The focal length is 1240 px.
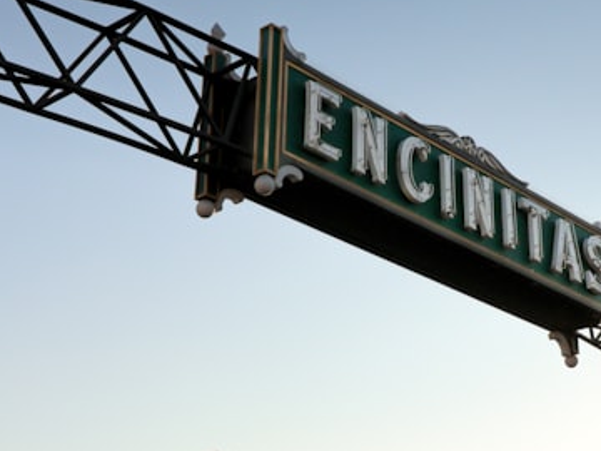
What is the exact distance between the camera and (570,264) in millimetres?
15909

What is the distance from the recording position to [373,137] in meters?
13.3

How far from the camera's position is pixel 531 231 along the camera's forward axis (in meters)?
15.3

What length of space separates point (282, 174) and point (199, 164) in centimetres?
81

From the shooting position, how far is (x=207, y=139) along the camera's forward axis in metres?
12.1

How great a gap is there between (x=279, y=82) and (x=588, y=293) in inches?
234

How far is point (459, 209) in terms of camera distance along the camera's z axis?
14181 mm

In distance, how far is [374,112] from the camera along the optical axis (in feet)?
44.2

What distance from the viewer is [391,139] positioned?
44.7ft

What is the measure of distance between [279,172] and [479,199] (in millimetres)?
3326

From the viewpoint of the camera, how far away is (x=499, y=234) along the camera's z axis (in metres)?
14.8

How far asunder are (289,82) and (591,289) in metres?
5.87

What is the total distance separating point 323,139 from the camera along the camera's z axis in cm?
1272

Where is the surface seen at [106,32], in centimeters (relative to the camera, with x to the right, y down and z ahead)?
(-179, -180, 1176)

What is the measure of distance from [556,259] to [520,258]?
87 centimetres

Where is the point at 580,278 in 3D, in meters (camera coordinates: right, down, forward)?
(3.68, 0.70, 16.05)

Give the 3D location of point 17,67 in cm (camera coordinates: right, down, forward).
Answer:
(-245, -138, 1114)

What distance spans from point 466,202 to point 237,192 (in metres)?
3.12
